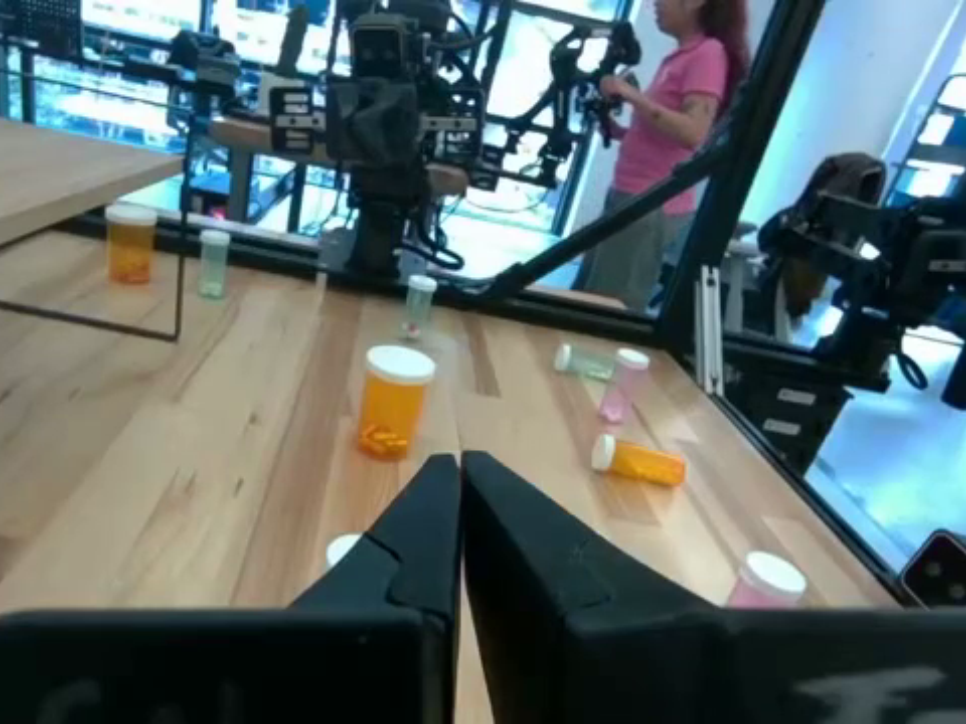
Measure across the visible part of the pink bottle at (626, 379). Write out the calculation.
True size ≈ 6.4 cm
Endpoints: (614, 421), (635, 351)
Size in the image = √((635 − 614)² + (421 − 351)²) = 73 px
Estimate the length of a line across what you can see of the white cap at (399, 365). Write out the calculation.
True size ≈ 4.5 cm
Endpoints: (367, 365), (435, 365)
Size in the image = 435 − 367 = 68 px
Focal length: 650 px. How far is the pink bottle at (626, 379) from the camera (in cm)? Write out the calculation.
Distance = focal length × true size ÷ size in the image = 650 × 6.4 ÷ 73 = 57.0 cm
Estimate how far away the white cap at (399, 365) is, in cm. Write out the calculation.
Distance = focal length × true size ÷ size in the image = 650 × 4.5 ÷ 68 = 43.0 cm
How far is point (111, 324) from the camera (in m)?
0.532
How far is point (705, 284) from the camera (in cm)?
72.7
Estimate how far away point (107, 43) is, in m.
3.569
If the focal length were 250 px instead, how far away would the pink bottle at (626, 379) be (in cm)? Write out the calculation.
Distance = focal length × true size ÷ size in the image = 250 × 6.4 ÷ 73 = 21.9 cm
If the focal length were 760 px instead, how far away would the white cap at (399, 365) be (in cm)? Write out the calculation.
Distance = focal length × true size ÷ size in the image = 760 × 4.5 ÷ 68 = 50.3 cm
